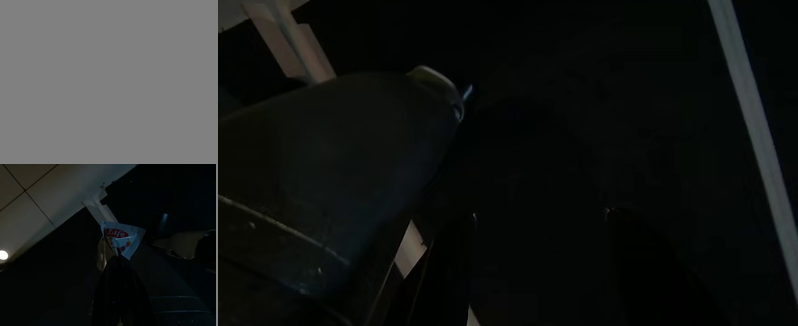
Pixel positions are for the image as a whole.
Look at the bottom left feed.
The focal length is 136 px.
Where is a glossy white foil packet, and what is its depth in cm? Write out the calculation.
Position in the image: (121, 240)
Opposite edges: (101, 232), (138, 245)
Apparent size = sqrt((138 - 101)^2 + (245 - 232)^2) = 39 px
Real size ≈ 3.6 cm
Distance = focal length * real size / apparent size = 136 * 3.6 / 39 = 12.6 cm
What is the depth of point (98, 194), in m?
0.505
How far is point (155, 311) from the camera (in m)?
0.072
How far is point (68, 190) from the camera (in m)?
0.490
